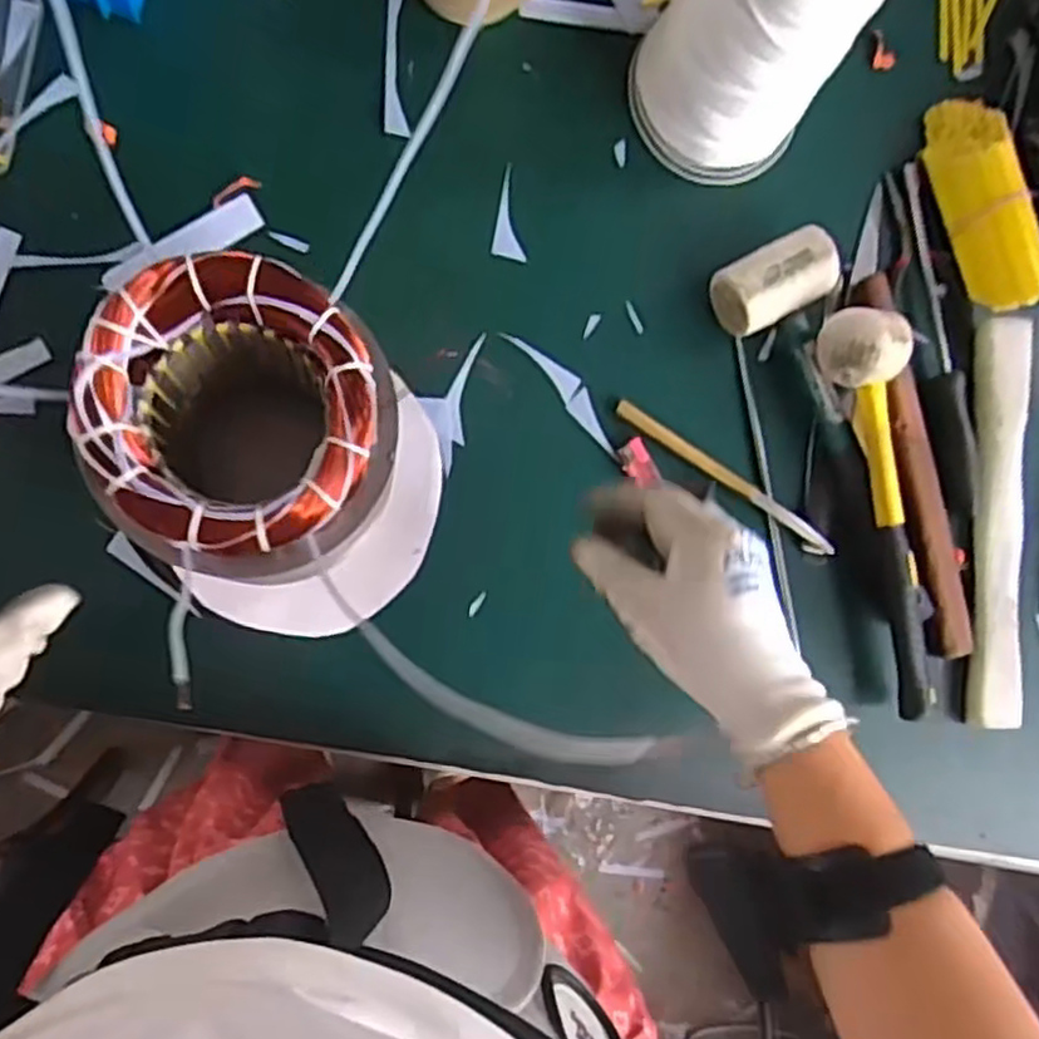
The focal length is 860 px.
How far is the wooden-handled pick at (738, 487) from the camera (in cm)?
61.4
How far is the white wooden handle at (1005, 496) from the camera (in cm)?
63.4
